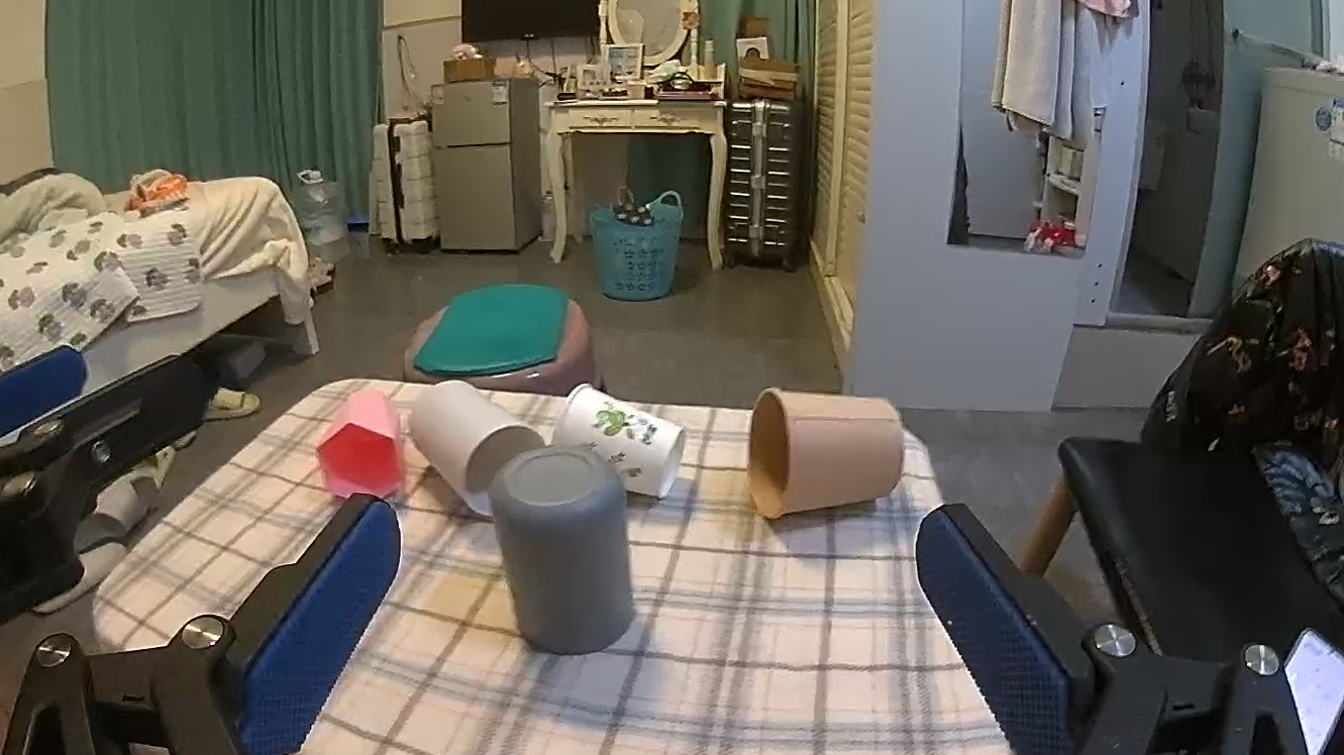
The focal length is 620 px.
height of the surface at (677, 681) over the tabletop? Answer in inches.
0.0 in
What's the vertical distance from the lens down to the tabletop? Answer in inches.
11.3 in
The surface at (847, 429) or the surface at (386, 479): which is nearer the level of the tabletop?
the surface at (386, 479)
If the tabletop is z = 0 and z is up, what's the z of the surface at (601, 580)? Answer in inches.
2.0 in
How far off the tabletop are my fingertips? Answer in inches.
8.0 in
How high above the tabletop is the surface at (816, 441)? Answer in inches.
2.7 in
